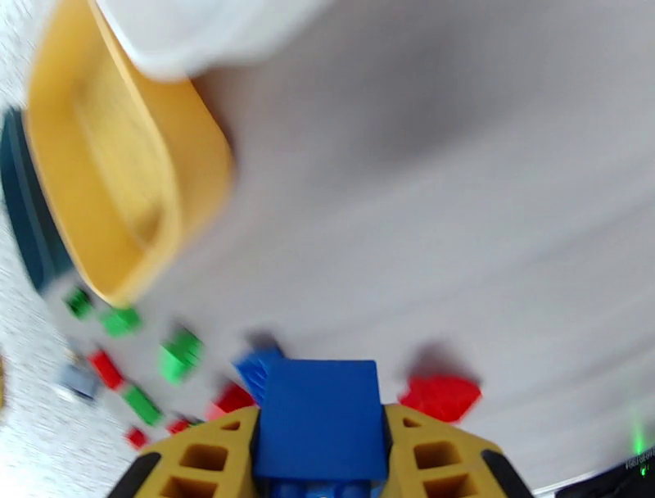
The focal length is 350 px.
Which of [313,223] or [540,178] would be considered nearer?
[540,178]

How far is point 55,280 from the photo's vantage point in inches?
11.39

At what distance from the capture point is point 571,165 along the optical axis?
127 millimetres

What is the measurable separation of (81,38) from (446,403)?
1.323 feet

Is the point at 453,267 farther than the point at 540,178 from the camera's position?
Yes

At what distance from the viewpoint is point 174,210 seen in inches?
5.87

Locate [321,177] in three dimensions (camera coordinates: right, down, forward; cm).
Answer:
(-0.2, -4.0, 18.5)

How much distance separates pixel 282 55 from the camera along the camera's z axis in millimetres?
167

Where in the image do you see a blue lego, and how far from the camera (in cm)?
[319,414], 7.4 cm

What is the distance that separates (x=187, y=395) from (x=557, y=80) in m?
0.42

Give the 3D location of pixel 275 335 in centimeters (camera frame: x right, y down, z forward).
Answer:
(-3.5, 6.0, 24.3)

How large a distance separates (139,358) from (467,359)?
1.194 ft

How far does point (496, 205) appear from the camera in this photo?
15.2 centimetres

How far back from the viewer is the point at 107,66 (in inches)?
8.47

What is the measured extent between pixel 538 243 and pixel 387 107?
102 millimetres

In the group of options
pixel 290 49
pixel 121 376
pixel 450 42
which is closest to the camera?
pixel 450 42

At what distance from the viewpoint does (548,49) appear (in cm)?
11.0

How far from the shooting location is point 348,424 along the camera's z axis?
72 millimetres
